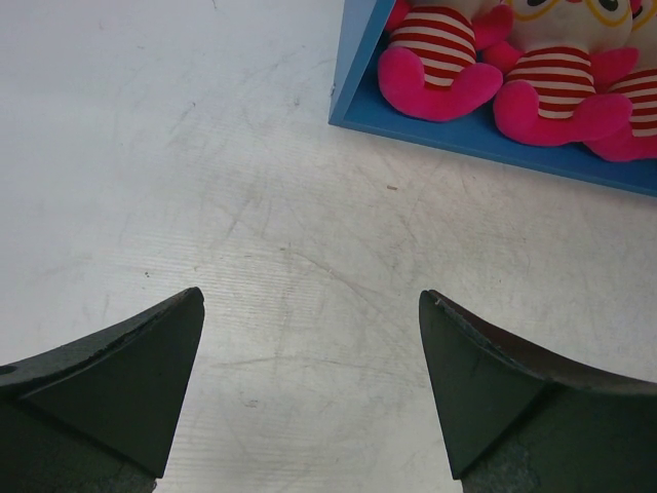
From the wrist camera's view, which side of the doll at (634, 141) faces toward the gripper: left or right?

left

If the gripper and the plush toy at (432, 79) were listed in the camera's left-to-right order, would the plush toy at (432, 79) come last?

yes

